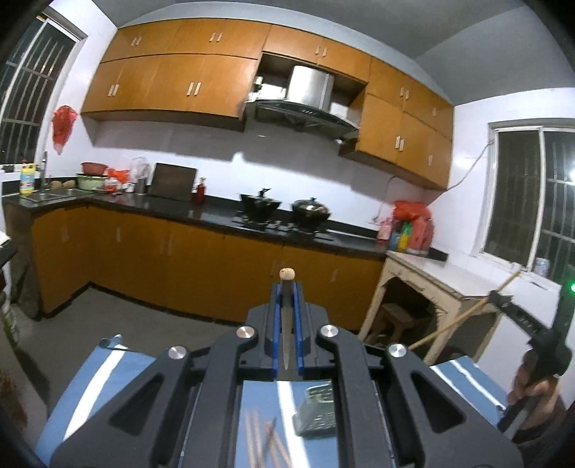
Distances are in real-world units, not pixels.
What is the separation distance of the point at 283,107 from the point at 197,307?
1.54 metres

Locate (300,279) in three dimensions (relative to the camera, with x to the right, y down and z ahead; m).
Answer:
(0.097, 0.310, 1.499)

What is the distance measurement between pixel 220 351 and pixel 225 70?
180.5 cm

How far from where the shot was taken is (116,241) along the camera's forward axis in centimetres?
123.2

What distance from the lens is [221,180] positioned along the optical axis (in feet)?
5.93

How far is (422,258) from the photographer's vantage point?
59.55 inches

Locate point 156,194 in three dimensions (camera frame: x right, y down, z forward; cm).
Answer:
(-113.2, -35.0, 166.1)

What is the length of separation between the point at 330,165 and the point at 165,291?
5.672ft

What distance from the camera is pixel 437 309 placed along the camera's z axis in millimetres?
914

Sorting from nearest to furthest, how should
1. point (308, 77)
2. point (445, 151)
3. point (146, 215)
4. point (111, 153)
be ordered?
1. point (146, 215)
2. point (308, 77)
3. point (111, 153)
4. point (445, 151)

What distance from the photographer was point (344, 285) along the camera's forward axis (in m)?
1.56

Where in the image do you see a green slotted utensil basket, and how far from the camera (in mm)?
(317, 413), 266 mm

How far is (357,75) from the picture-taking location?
1.41 metres

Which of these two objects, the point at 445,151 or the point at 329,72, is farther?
the point at 445,151

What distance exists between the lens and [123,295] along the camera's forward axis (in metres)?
1.39

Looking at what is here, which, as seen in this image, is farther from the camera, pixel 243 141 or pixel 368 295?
pixel 243 141

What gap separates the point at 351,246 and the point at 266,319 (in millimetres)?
1541

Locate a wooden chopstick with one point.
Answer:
[288,275]

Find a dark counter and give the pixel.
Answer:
(216, 212)

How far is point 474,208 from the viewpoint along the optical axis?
1.41m

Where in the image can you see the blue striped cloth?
[96,381]
